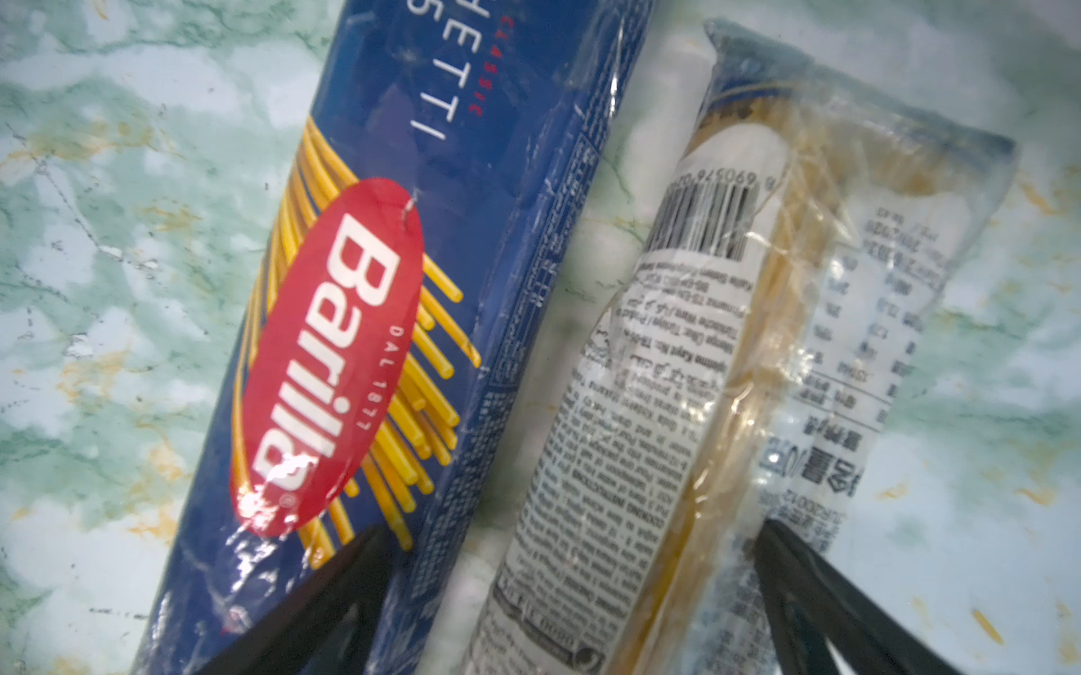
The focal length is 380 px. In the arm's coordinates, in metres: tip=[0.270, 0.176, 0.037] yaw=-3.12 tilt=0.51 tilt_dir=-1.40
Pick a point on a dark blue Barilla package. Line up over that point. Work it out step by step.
Dark blue Barilla package: pixel (374, 322)
Where the gripper would land: (559, 546)
Gap right in the image ≈ -0.043 m
Gap up in the image ≈ 0.052 m
Image right, in the arm's axes = (cos(yaw), sin(yaw)) = (cos(-3.12), sin(-3.12)) = (-1.000, -0.022)
Image up, in the arm's axes = (-sin(yaw), cos(yaw)) = (0.022, -1.000)
Move = gap right × image right + gap up × image up = -0.043 × (-1.000, -0.022) + 0.052 × (0.022, -1.000) = (0.044, -0.051) m
Goal = tip + move = (0.270, 0.176) + (0.044, -0.051) = (0.314, 0.125) m
Length of the move = √(0.044² + (-0.051)²) = 0.067 m
Lined up before moving (within 0.02 m)? 0.067 ≥ 0.02, so no
